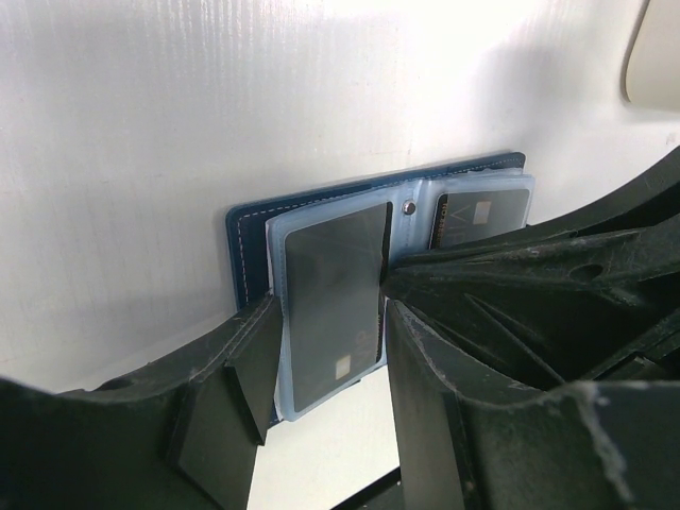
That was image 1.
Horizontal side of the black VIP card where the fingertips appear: left
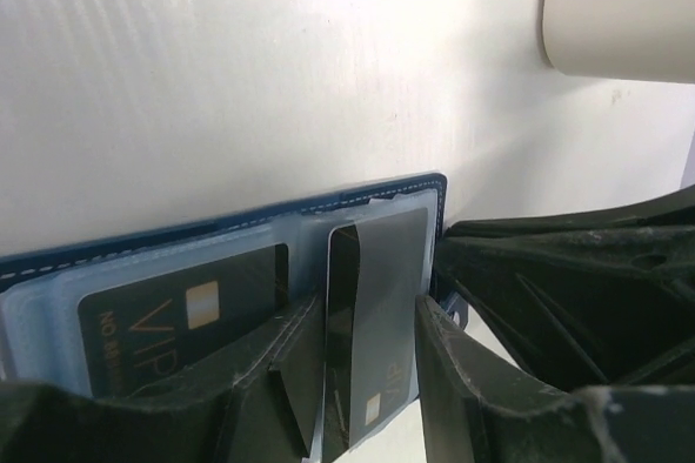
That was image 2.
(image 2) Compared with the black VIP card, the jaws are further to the right in the image.
